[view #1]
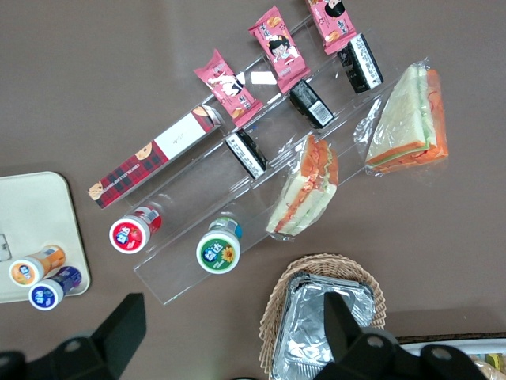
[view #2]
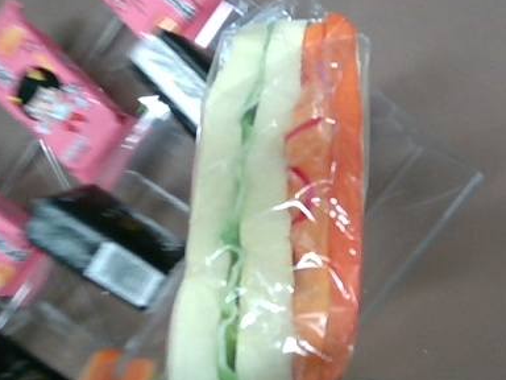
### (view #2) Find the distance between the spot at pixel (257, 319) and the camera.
~10 cm

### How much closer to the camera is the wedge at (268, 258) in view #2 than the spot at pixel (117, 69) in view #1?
46 cm

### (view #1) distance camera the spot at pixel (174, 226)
~62 cm

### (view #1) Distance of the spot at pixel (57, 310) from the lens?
~66 cm

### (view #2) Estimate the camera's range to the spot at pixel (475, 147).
~35 cm

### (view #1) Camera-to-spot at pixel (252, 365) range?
~68 cm

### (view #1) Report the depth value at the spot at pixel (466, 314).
~64 cm

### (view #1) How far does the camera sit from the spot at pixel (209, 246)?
~38 cm

